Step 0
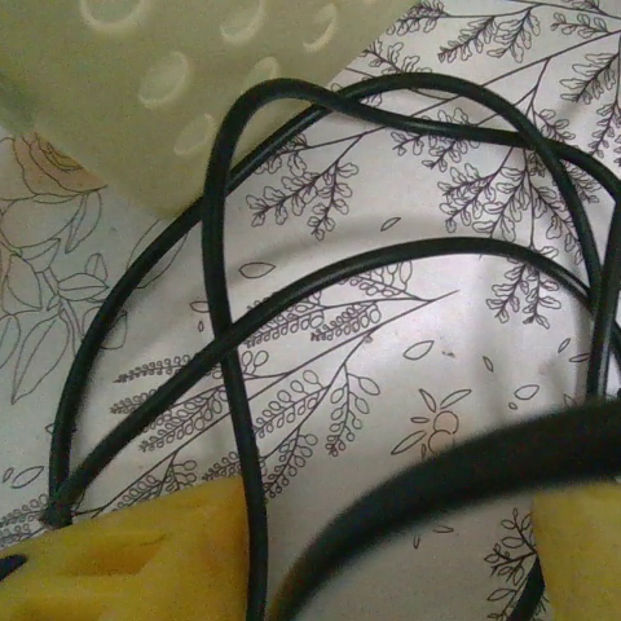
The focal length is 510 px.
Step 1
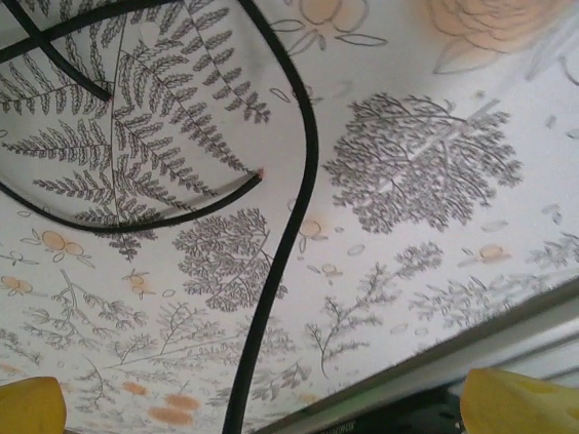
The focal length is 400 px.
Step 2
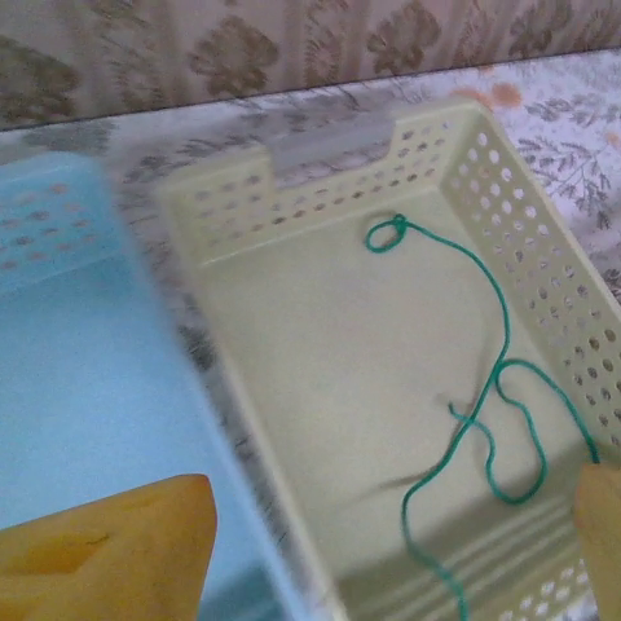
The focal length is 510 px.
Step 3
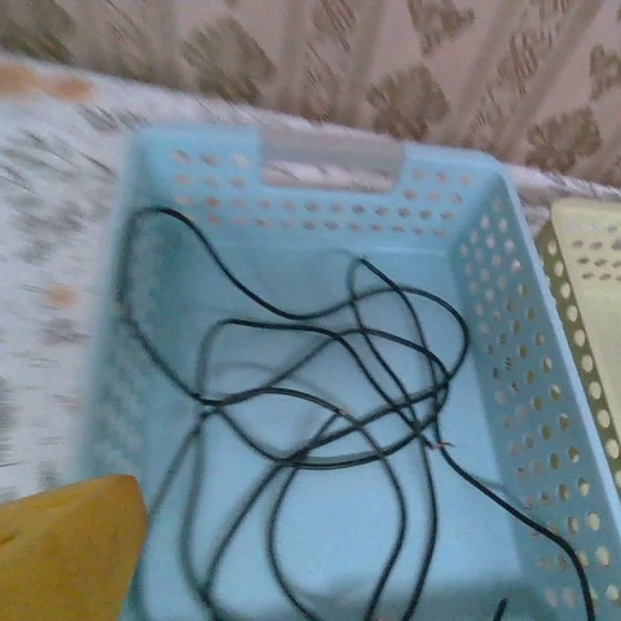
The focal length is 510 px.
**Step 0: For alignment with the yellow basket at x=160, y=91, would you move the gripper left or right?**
left

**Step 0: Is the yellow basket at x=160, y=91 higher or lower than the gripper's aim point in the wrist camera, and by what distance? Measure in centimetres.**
Estimate: 6.9 centimetres up.

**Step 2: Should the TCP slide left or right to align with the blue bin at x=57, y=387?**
The blue bin at x=57, y=387? left.

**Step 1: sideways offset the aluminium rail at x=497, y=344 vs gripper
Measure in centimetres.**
Roughly 12.3 centimetres right.

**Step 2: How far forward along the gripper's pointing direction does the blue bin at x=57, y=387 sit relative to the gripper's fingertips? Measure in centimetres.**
I'd say 16.7 centimetres.

